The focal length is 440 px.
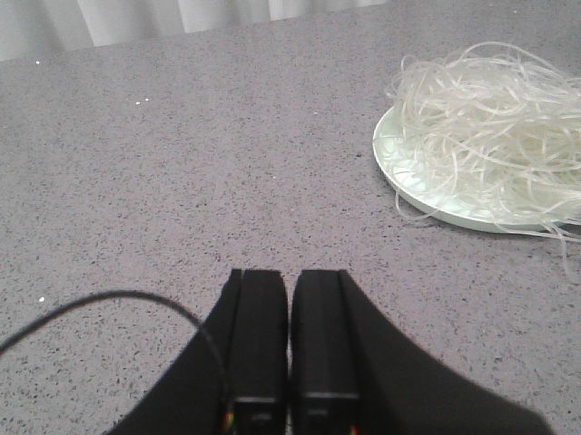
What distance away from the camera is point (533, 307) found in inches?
10.75

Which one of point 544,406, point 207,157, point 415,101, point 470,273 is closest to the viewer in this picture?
point 544,406

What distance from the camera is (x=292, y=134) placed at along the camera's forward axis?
43.6 centimetres

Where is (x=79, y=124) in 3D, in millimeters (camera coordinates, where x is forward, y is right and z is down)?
(494, -234, -80)

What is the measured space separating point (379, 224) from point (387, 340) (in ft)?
0.850

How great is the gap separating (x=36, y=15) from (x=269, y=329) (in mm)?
717

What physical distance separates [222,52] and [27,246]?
0.348 meters

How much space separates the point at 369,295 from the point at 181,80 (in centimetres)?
37.7

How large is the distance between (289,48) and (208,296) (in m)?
0.382

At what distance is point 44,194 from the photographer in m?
0.409

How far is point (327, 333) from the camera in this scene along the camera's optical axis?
9.0 cm

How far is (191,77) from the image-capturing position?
549mm

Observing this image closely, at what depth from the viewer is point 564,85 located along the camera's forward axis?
34.2 cm

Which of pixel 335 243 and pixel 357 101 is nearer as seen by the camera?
pixel 335 243

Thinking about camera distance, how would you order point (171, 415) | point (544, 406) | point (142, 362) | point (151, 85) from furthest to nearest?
1. point (151, 85)
2. point (142, 362)
3. point (544, 406)
4. point (171, 415)

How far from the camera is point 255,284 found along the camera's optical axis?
0.350 feet

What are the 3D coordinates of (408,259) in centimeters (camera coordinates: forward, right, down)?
(30.9, 8.1, 4.3)

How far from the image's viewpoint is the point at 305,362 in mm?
83

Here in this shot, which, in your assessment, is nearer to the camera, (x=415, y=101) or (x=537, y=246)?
(x=537, y=246)

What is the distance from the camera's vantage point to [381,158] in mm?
366

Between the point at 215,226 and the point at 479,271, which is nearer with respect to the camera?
the point at 479,271

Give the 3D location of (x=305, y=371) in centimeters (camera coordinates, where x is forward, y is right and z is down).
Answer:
(8.1, 0.3, 3.1)

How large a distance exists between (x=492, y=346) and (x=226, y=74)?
417mm
